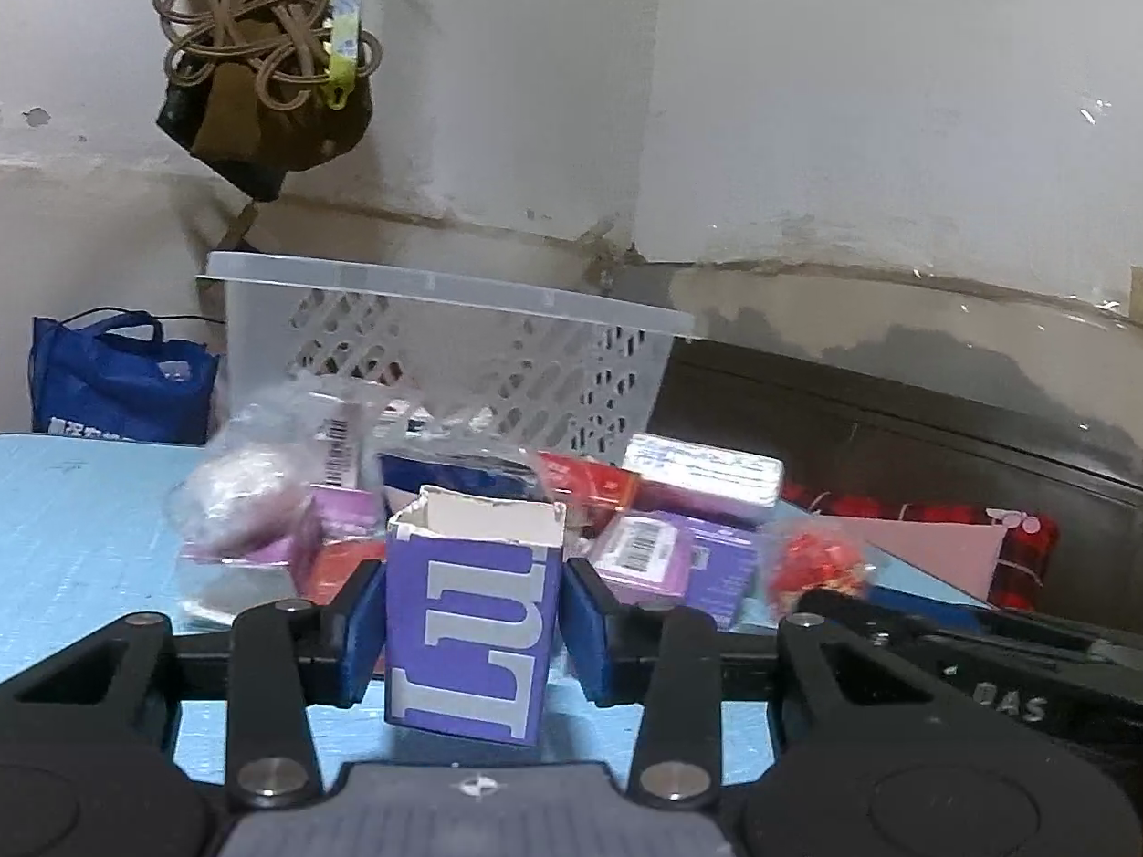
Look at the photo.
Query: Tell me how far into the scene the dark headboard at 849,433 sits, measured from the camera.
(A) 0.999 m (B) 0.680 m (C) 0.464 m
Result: A
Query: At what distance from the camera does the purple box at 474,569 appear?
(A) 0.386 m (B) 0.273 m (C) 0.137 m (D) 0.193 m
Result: C
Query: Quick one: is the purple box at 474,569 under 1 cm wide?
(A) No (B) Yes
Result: A
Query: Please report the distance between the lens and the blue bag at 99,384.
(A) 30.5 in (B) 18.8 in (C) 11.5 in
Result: A
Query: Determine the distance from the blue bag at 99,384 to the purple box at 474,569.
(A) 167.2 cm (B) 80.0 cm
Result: B
